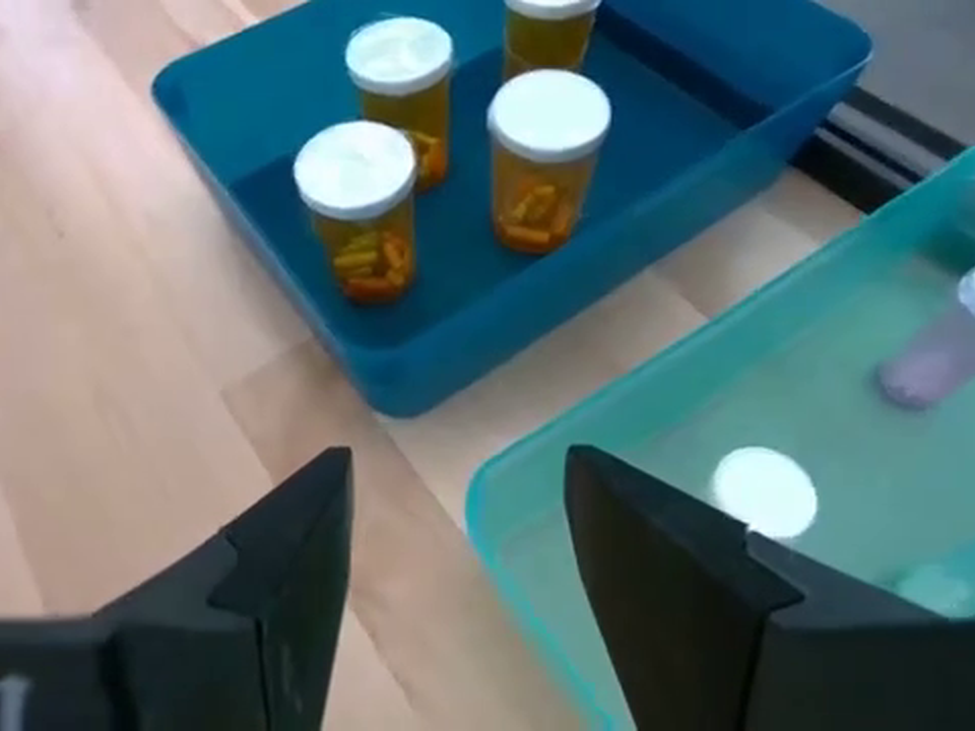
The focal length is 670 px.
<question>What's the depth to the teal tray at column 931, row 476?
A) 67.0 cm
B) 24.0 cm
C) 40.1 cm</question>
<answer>B) 24.0 cm</answer>
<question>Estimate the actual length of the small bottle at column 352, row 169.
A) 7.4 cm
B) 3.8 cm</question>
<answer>A) 7.4 cm</answer>
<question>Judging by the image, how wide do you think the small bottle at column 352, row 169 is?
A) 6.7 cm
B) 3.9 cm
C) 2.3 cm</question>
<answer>B) 3.9 cm</answer>
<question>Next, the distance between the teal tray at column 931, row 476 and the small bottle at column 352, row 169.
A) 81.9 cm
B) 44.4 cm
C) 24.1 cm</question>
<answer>C) 24.1 cm</answer>
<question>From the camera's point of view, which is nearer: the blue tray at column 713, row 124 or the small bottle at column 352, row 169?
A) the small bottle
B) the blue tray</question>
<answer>A) the small bottle</answer>
